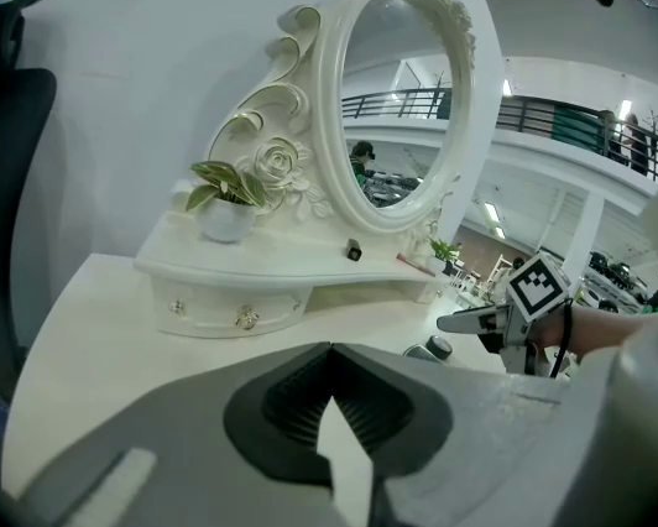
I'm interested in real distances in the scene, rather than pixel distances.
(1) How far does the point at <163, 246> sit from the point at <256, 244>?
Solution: about 9.9 centimeters
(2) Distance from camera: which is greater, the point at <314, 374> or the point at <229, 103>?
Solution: the point at <229, 103>
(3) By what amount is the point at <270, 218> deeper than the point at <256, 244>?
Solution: about 5.9 centimeters
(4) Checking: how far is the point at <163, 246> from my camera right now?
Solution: about 12.6 centimeters
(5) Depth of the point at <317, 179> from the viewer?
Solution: about 28.1 centimeters
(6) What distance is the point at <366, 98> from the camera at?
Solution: about 355.9 centimeters
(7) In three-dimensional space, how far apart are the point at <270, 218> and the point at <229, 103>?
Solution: about 19.3 centimeters
